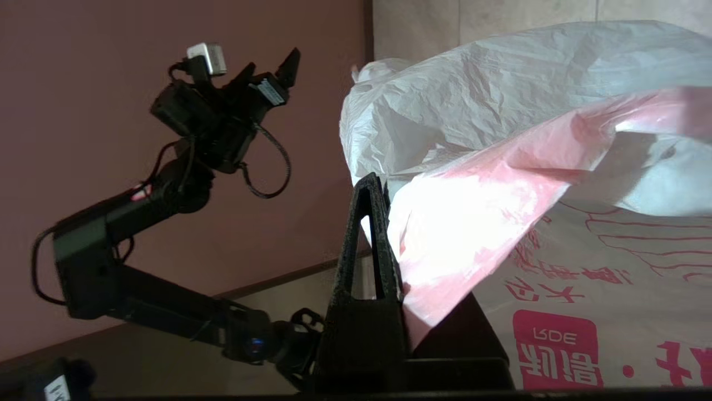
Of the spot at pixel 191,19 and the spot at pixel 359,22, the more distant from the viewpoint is the spot at pixel 359,22.
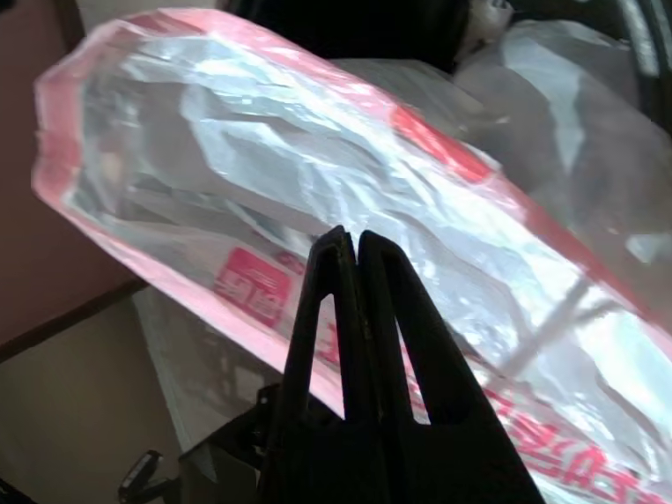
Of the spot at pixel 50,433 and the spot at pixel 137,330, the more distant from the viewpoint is the spot at pixel 137,330.
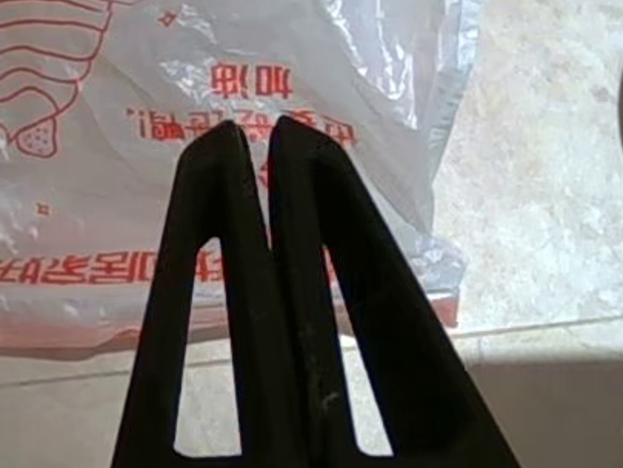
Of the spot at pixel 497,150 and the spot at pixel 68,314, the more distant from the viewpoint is the spot at pixel 497,150.
